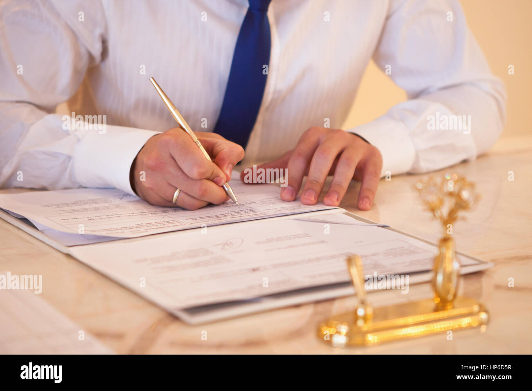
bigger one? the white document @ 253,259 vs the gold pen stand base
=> white document
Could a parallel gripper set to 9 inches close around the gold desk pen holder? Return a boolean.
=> true
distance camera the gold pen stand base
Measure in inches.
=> 19.0
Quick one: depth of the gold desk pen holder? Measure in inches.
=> 19.5
